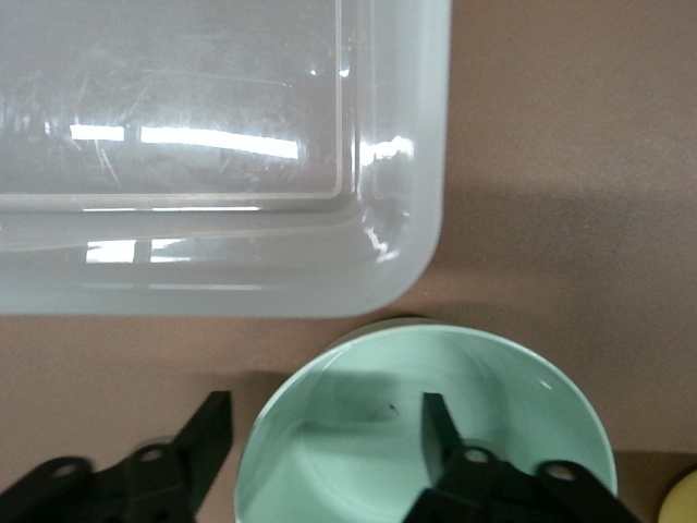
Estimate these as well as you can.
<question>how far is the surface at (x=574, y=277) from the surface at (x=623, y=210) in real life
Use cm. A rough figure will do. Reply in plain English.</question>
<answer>Straight-line distance, the surface at (x=623, y=210) to the surface at (x=574, y=277): 3 cm.</answer>
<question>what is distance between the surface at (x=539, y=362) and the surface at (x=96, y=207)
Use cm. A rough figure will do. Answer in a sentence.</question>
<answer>The distance separating the surface at (x=539, y=362) and the surface at (x=96, y=207) is roughly 17 cm.</answer>
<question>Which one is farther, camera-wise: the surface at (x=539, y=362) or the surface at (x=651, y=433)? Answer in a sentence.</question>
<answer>Between the surface at (x=539, y=362) and the surface at (x=651, y=433), the greater distance from the camera belongs to the surface at (x=651, y=433).</answer>
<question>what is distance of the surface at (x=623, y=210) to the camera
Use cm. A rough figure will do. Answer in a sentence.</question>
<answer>The surface at (x=623, y=210) sits 16 cm from the camera.</answer>
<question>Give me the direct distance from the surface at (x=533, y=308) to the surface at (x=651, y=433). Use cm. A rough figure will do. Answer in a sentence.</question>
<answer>distance from the surface at (x=533, y=308) to the surface at (x=651, y=433) is roughly 8 cm</answer>
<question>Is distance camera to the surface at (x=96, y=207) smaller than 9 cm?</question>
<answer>no</answer>
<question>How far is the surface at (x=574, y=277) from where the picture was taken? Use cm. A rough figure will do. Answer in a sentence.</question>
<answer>The range from the camera to the surface at (x=574, y=277) is 16 cm.</answer>
